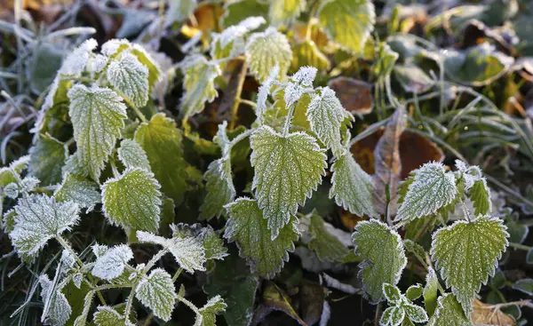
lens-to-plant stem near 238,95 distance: 52 cm
